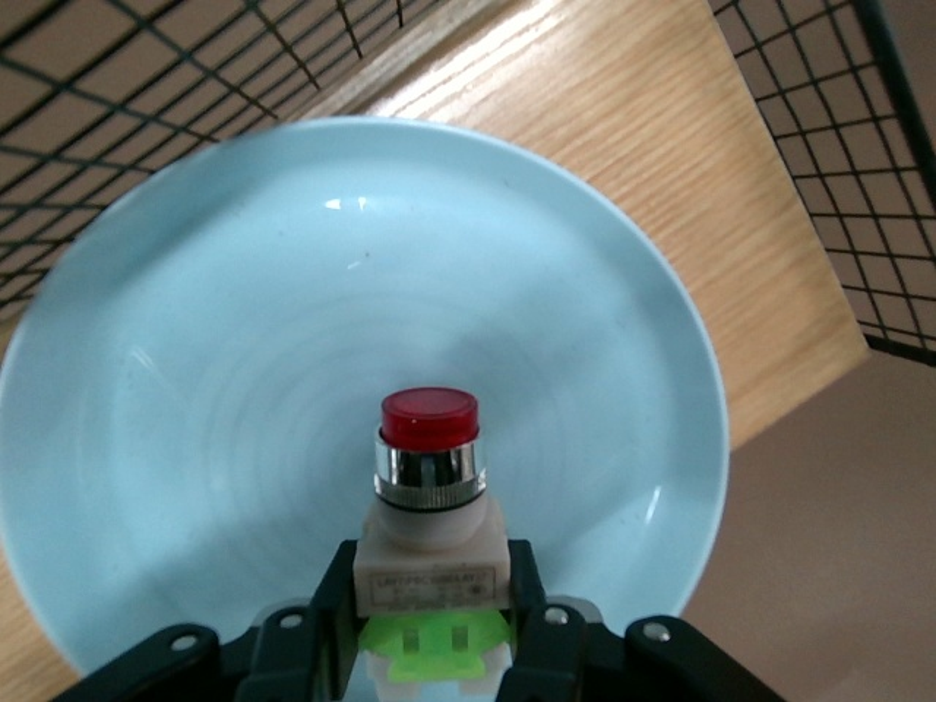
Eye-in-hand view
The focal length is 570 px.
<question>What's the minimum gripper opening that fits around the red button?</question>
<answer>21 mm wide.</answer>
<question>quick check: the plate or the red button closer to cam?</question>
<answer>That's the red button.</answer>
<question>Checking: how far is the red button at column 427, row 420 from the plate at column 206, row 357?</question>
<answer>Best guess: 66 mm.</answer>
